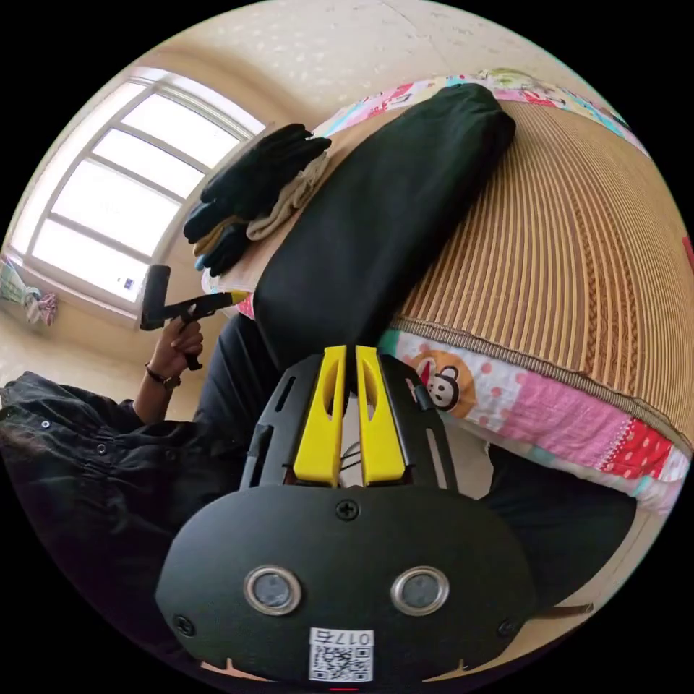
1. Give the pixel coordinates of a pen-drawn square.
Not in the image
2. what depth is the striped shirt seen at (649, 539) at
Not in frame
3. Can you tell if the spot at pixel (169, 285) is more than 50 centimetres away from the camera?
Yes
